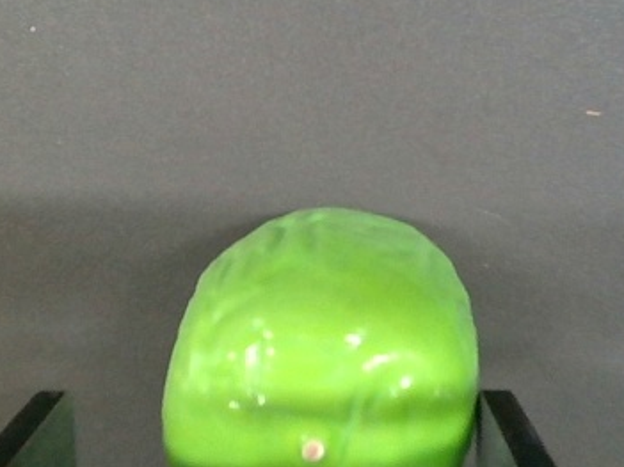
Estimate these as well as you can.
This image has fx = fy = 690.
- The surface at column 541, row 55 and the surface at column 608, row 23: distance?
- The Euclidean distance from the surface at column 541, row 55 to the surface at column 608, row 23 measures 0.019 m.
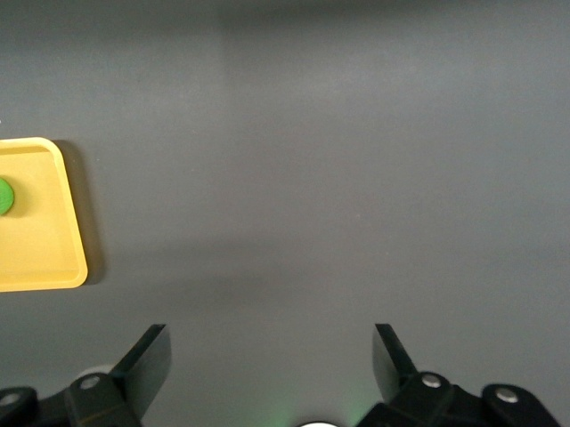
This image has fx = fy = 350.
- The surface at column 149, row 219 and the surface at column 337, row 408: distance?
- The Euclidean distance from the surface at column 149, row 219 to the surface at column 337, row 408 measures 0.520 m.
